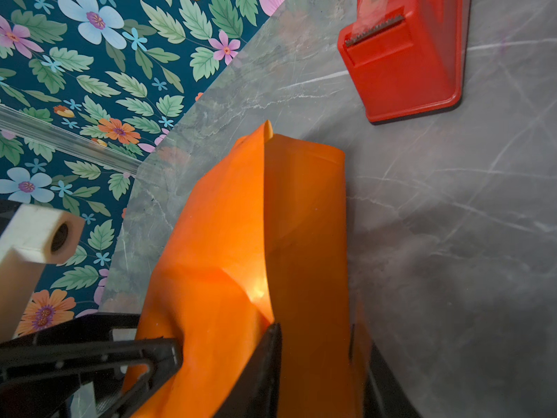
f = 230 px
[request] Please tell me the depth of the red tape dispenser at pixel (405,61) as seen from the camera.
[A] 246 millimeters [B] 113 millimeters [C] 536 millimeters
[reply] B
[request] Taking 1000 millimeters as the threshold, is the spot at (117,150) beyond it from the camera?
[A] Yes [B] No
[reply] B
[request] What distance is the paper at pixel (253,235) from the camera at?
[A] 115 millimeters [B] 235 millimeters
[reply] A
